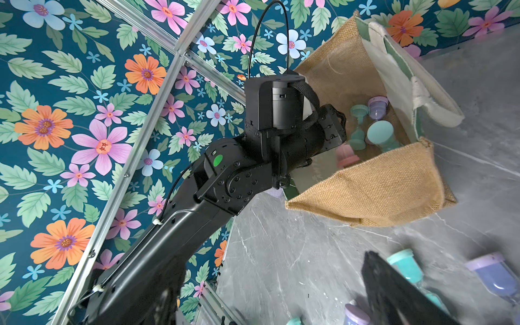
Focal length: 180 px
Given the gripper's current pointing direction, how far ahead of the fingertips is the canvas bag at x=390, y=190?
0.145 m
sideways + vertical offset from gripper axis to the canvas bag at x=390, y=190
right: 0.168 m, down: 0.060 m
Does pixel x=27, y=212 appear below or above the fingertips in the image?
above
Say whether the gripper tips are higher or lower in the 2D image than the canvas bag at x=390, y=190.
lower
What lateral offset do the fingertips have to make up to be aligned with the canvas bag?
right: 0.168 m
